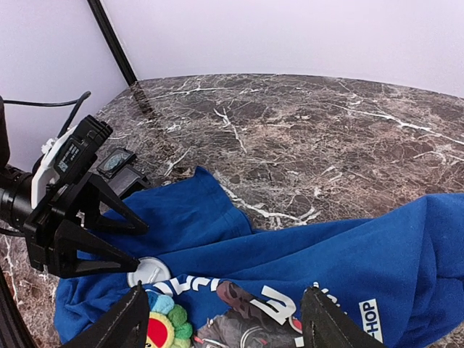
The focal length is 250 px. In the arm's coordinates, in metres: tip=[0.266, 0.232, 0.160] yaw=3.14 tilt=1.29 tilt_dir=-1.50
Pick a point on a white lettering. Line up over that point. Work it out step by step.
White lettering: pixel (279, 312)
Spot straight below the gripper: (260, 339)
Gap right in the image ≈ 0.018 m
Gap up in the image ≈ 0.016 m
Image right, in the arm's axes = (cos(yaw), sin(yaw)) = (cos(3.14), sin(3.14)) = (-1.000, 0.002)
Image up, in the arm's axes = (-sin(yaw), cos(yaw)) = (-0.002, -1.000)
Move = gap right · image right + gap up · image up = 0.018 · (-1.000, 0.002) + 0.016 · (-0.002, -1.000) = (-0.018, -0.016) m
New position = tip + move = (0.266, 0.232) + (-0.018, -0.016) = (0.248, 0.216) m
Length of the move = √((-0.018)² + (-0.016)²) = 0.024 m
Already lined up (within 0.02 m)? 0.024 ≥ 0.02, so no
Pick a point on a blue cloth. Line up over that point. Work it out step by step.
Blue cloth: pixel (218, 242)
Spot straight below the gripper: (260, 339)
Gap right in the image ≈ -0.033 m
Gap up in the image ≈ 0.096 m
Image right, in the arm's axes = (cos(yaw), sin(yaw)) = (cos(3.14), sin(3.14)) = (-1.000, 0.002)
Image up, in the arm's axes = (-sin(yaw), cos(yaw)) = (-0.002, -1.000)
Move = gap right · image right + gap up · image up = -0.033 · (-1.000, 0.002) + 0.096 · (-0.002, -1.000) = (0.033, -0.096) m
New position = tip + move = (0.266, 0.232) + (0.033, -0.096) = (0.299, 0.136) m
Length of the move = √(0.033² + (-0.096)²) = 0.102 m
Already lined up (within 0.02 m)? 0.102 ≥ 0.02, so no
